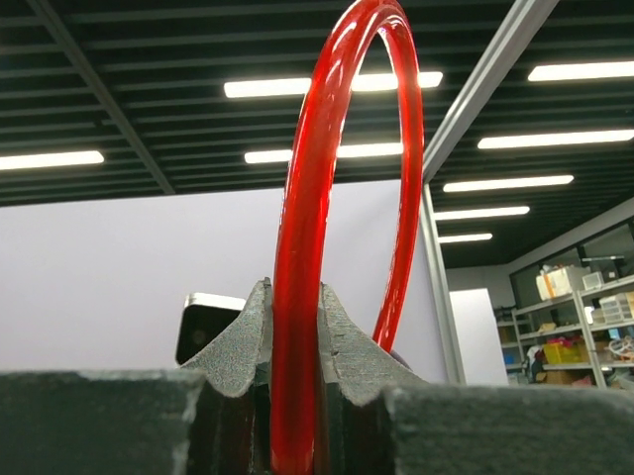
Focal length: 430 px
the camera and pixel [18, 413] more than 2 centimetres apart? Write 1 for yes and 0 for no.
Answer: 1
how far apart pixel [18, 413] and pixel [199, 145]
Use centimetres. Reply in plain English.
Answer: Just about 298 centimetres.
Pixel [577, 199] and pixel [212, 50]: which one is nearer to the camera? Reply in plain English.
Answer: The nearer one is pixel [212, 50].
